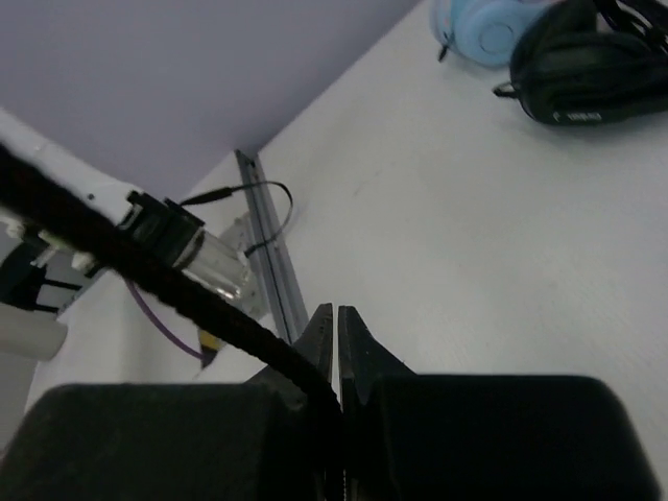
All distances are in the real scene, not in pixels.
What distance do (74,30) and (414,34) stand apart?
0.477 metres

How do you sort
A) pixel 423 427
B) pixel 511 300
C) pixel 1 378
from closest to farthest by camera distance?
pixel 423 427, pixel 511 300, pixel 1 378

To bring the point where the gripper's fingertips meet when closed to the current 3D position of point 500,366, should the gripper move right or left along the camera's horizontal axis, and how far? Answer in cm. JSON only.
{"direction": "right", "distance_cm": 12.1}

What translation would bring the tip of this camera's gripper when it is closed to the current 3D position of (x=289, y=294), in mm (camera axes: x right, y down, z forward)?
(-56, 25, 333)

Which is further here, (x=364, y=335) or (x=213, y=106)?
(x=213, y=106)

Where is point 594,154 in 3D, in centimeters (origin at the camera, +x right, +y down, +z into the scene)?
(21.2, -8.2, 33.8)

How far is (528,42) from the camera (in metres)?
0.348

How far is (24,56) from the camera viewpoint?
22.29 inches

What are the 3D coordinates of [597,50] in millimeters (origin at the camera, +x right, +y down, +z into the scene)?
(193, -152, 303)

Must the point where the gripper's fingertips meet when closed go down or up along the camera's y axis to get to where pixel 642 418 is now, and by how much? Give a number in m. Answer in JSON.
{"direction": "down", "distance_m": 0.074}

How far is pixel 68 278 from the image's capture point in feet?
7.613

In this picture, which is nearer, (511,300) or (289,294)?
(511,300)

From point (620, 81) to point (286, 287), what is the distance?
14.63 inches

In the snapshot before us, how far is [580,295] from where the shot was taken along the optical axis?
29.2 cm

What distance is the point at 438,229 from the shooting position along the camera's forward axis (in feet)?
1.303

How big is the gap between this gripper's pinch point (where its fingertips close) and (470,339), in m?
0.211

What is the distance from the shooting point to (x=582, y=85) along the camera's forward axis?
0.312m

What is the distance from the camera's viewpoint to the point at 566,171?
1.133 feet

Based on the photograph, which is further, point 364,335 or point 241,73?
point 241,73

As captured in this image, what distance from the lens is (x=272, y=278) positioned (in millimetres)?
513

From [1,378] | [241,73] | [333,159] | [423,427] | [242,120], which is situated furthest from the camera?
[1,378]

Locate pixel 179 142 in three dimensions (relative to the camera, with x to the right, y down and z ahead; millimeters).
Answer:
(-277, -192, 705)

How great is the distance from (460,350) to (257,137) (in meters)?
0.556

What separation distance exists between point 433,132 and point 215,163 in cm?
44.0

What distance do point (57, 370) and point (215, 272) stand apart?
509 mm

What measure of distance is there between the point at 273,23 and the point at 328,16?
0.085 metres

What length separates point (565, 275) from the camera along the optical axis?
305 millimetres
